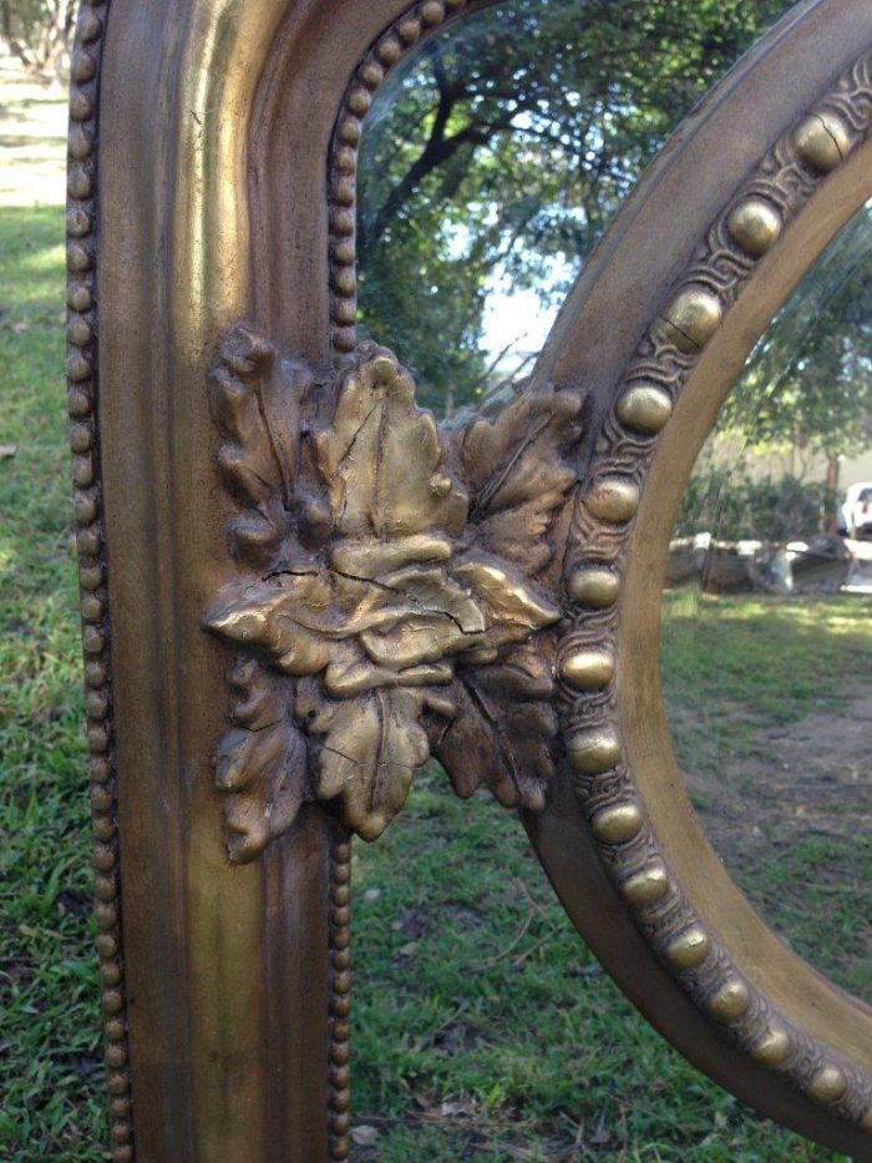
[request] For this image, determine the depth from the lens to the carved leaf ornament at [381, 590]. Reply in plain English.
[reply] It's 0.659 m away.
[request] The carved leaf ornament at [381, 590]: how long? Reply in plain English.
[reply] I make the carved leaf ornament at [381, 590] about 0.160 m.
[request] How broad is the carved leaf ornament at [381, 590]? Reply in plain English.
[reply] I'd estimate 0.107 m.
